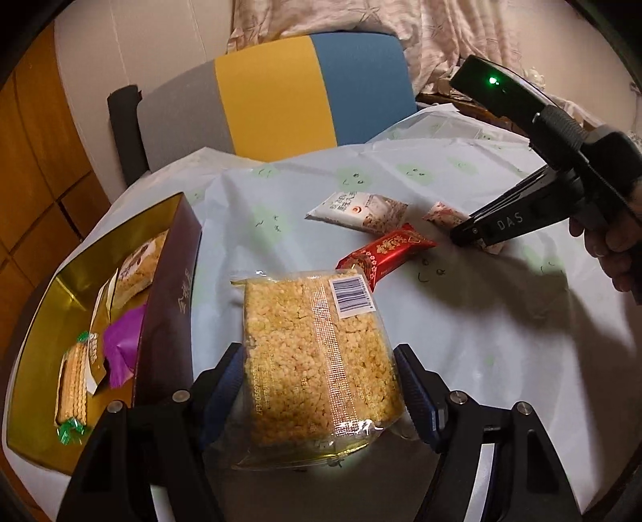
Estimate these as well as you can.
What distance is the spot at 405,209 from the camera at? ~21.6 centimetres.
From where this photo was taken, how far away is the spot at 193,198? ~32.3 centimetres.
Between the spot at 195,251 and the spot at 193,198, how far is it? ~16.0 centimetres.
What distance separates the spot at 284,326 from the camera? ~11.6 centimetres.
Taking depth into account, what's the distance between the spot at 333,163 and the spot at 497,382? ~32.1 centimetres.
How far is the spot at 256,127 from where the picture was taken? ~73.5 centimetres.
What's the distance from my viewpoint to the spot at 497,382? ~10.1 centimetres.
